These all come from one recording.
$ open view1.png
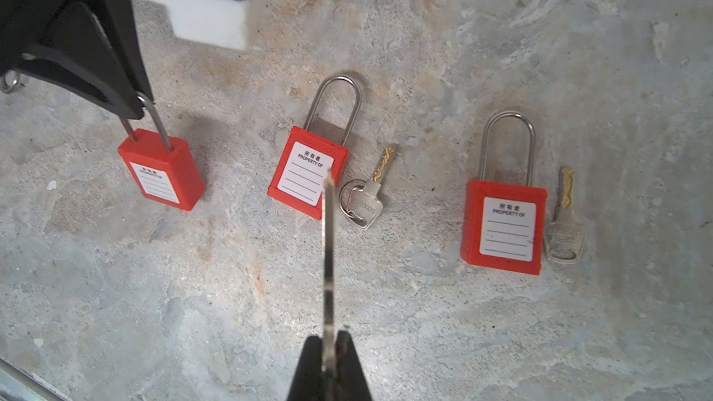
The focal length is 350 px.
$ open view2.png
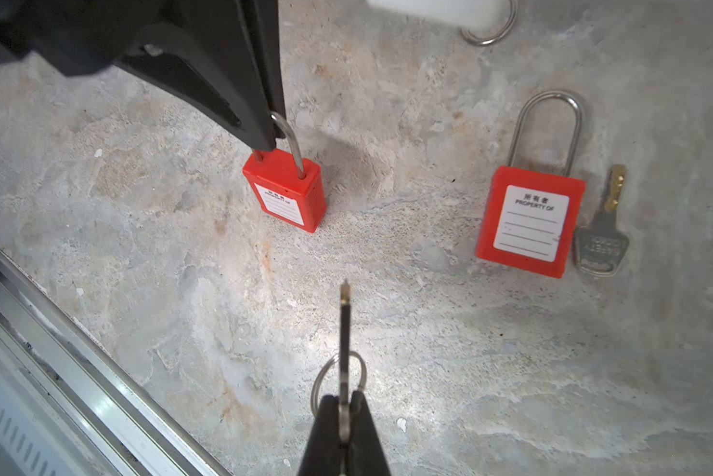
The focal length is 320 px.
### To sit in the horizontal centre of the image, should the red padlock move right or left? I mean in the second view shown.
Left.

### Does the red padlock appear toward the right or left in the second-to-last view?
Right.

